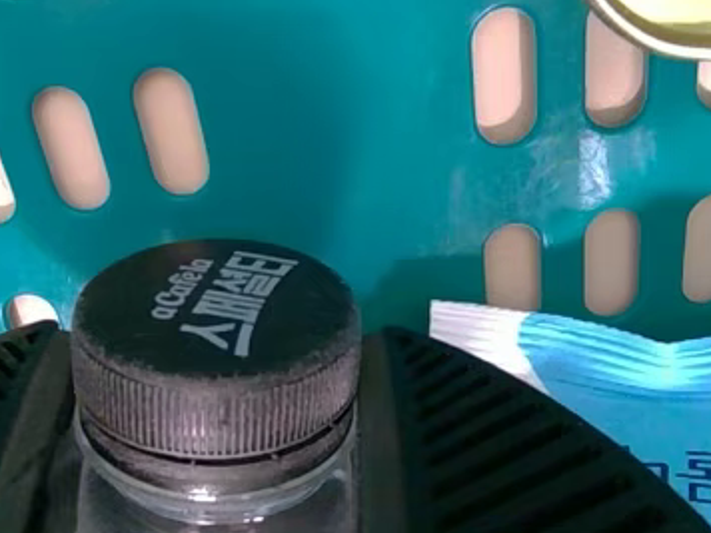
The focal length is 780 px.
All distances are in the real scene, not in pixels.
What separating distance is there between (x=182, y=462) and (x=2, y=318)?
70mm

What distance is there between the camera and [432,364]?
0.12 m

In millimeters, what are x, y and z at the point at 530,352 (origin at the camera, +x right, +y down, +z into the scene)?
(32, 16, 150)

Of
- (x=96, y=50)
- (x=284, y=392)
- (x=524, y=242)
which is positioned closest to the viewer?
(x=284, y=392)

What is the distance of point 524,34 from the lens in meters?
0.13

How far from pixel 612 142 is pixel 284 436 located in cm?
7.7

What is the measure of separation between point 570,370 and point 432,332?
0.03 meters

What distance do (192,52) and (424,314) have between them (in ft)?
0.21

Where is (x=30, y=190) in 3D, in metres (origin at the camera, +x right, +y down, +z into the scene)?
(-0.057, -0.013, 0.133)

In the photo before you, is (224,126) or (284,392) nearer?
(284,392)

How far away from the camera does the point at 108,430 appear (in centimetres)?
9.7

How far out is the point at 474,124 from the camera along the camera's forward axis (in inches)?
5.23

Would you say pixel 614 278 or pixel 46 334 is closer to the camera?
pixel 46 334

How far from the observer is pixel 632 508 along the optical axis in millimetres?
86

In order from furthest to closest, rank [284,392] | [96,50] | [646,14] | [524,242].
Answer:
[524,242], [96,50], [284,392], [646,14]

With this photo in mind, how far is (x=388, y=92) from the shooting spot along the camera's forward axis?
5.09 inches

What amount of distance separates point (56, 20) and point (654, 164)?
0.10 metres

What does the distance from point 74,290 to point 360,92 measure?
65mm

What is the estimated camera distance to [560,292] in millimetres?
150

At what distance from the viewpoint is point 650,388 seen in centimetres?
15.2

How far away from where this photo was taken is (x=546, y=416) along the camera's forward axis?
10.3 cm

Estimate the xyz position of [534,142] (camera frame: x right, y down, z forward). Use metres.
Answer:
(0.030, -0.021, 0.135)
